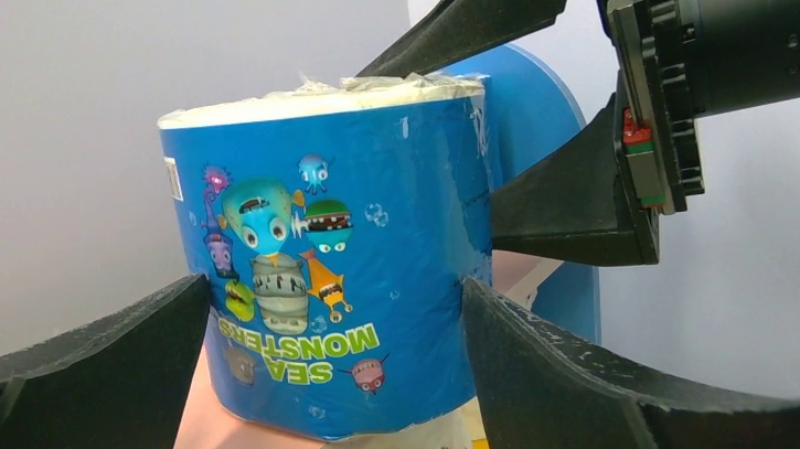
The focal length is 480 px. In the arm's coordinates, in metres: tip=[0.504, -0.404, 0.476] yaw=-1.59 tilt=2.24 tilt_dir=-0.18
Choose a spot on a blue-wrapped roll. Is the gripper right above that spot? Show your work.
Blue-wrapped roll: pixel (328, 185)
Spot straight below the gripper: (365, 438)
Offset right in the image ≈ 0.006 m (measured parallel to the ground, though from here the point appears left of the landing spot)
Offset up in the image ≈ -0.016 m (measured parallel to the ground, though from here the point appears above the landing spot)
Image right, in the arm's axes = (cos(yaw), sin(yaw)) = (cos(-1.59), sin(-1.59)) = (-0.019, -1.000)
Image up, in the arm's axes = (-sin(yaw), cos(yaw)) = (1.000, -0.019)
Move = offset right * image right + offset up * image up = 0.006 * (-0.019, -1.000) + (-0.016) * (1.000, -0.019) = (-0.016, -0.006) m
Goal = tip + move = (0.504, -0.404) + (-0.016, -0.006) = (0.488, -0.410) m
Distance to move = sqrt((-0.016)^2 + (-0.006)^2) = 0.017 m
Lined up (within 0.02 m)? 0.017 < 0.02, so yes
